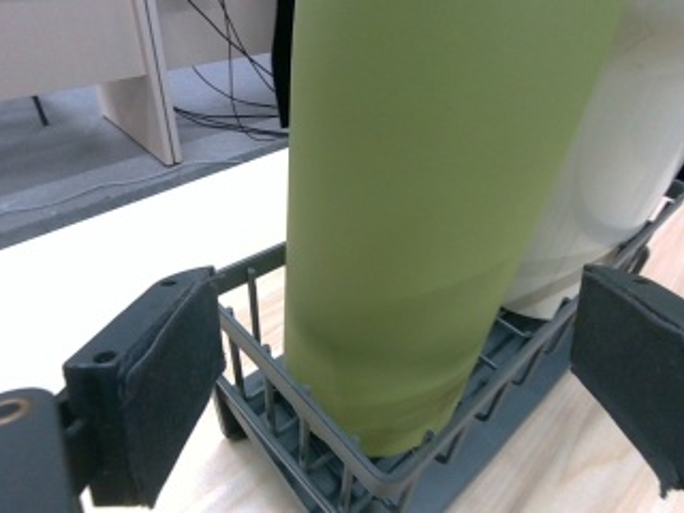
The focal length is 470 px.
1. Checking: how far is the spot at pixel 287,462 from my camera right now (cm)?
~15.6 centimeters
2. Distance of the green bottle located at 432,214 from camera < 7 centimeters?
no
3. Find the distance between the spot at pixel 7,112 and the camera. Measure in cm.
~195.2 centimeters
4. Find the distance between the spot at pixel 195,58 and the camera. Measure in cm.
~165.8 centimeters
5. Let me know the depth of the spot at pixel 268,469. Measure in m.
~0.214 meters
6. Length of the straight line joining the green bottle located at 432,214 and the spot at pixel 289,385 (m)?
~0.065 meters
